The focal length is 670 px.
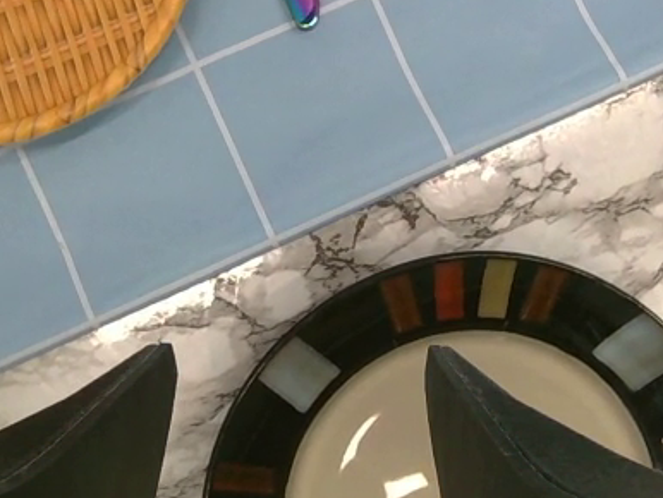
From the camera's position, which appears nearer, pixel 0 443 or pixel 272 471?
pixel 0 443

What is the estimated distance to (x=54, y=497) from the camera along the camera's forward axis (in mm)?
84

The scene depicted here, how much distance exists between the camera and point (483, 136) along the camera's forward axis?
288mm

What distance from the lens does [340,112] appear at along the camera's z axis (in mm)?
290

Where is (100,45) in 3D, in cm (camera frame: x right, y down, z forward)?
(-9.2, -8.1, 27.1)

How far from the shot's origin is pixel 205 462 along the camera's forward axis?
11.27 inches

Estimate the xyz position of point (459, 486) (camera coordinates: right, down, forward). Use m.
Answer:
(0.022, 0.040, 0.112)

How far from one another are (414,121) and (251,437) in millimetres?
148

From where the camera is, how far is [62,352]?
28.4 cm

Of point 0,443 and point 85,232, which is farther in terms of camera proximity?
point 85,232

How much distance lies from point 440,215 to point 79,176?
0.508 ft

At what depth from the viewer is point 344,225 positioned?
29.2cm

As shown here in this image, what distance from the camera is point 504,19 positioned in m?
0.29

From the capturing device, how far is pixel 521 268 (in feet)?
0.88

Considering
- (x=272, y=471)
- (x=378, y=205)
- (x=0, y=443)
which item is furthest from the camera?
(x=378, y=205)

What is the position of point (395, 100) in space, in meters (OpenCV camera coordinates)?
(0.028, -0.063, 0.291)

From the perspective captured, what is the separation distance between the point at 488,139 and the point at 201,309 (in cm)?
14.2

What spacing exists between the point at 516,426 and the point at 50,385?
0.24m

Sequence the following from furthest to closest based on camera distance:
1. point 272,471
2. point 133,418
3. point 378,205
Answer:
1. point 378,205
2. point 272,471
3. point 133,418

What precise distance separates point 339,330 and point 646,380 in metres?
0.13

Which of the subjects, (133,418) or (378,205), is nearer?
(133,418)

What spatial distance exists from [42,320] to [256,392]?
98 millimetres

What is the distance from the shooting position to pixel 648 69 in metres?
0.29
